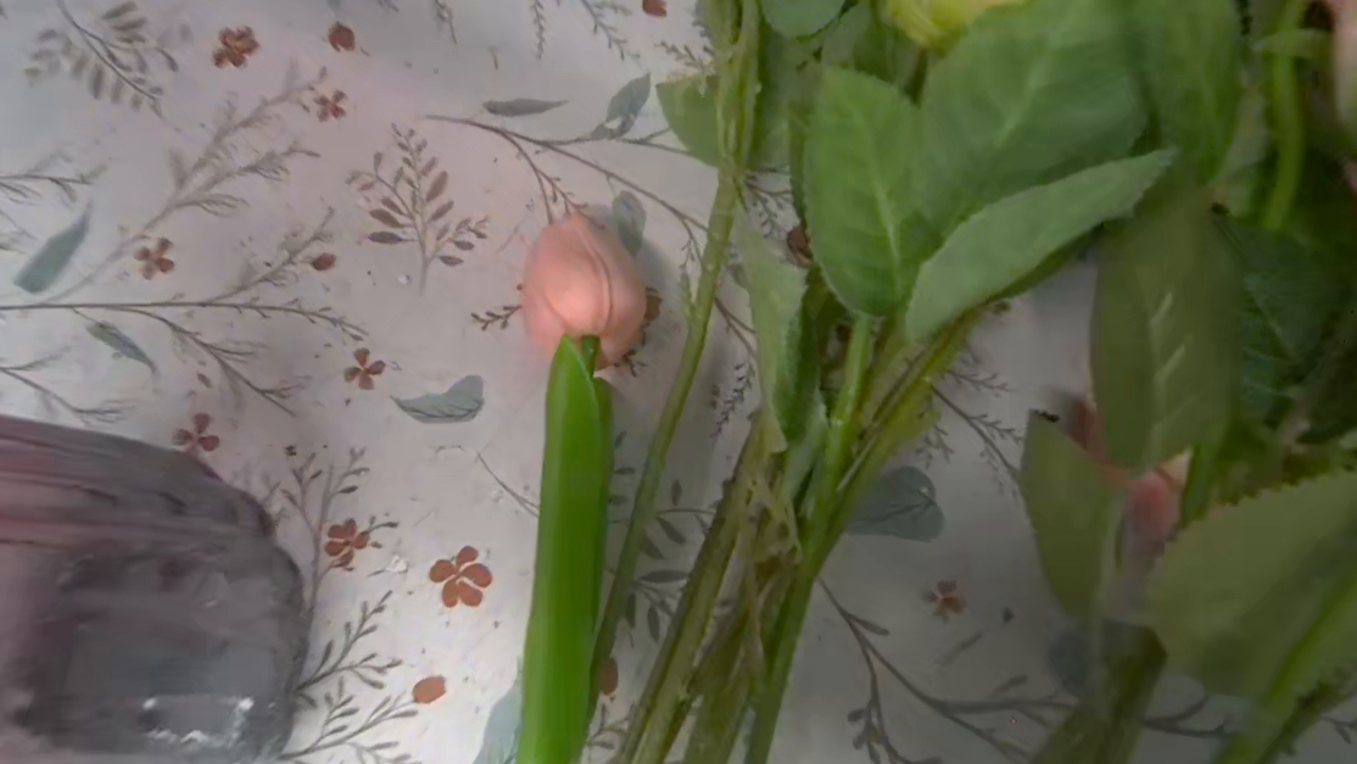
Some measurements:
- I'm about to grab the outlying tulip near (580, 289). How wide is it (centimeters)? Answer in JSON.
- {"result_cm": 3.7}
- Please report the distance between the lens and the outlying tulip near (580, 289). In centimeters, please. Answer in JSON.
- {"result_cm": 22.1}
